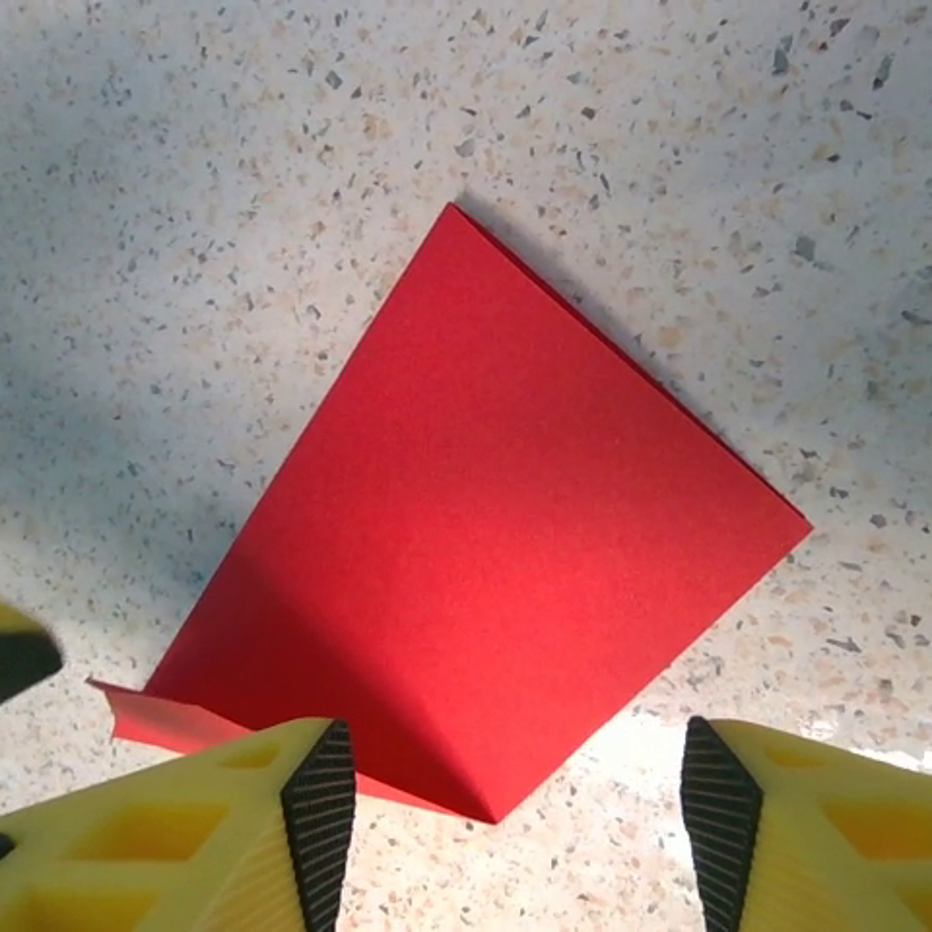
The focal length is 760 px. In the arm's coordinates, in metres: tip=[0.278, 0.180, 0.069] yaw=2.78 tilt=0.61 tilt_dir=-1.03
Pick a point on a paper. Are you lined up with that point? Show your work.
Paper: at (498, 532)
Spot straight below the gripper: (672, 624)
Error right in the image ≈ -0.038 m
Error up in the image ≈ 0.015 m
Image right, in the arm's axes = (cos(yaw), sin(yaw)) = (cos(2.78), sin(2.78)) = (-0.935, 0.354)
Image up, in the arm's axes = (-sin(yaw), cos(yaw)) = (-0.354, -0.935)
Move = error right × image right + error up × image up = -0.038 × (-0.935, 0.354) + 0.015 × (-0.354, -0.935) = (0.030, -0.027) m
Goal = tip + move = (0.278, 0.180) + (0.030, -0.027) = (0.308, 0.153) m
Distance to move = √(0.030² + (-0.027)²) = 0.040 m
Lined up (within 0.02 m)? 0.040 ≥ 0.02, so no
